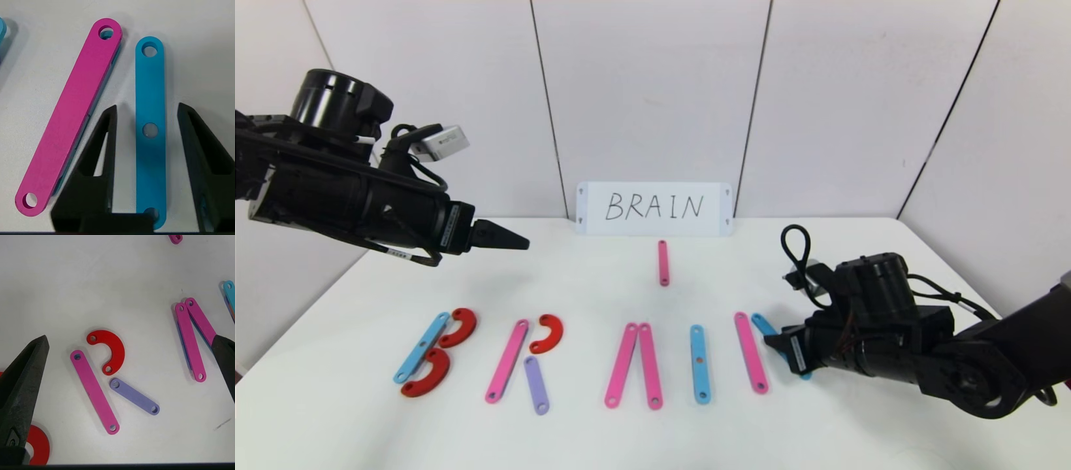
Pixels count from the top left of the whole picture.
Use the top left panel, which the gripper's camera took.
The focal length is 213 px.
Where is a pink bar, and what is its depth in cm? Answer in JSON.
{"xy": [74, 107], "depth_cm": 12.9}
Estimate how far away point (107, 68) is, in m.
0.129
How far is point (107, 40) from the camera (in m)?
0.129
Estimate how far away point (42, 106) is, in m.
0.143
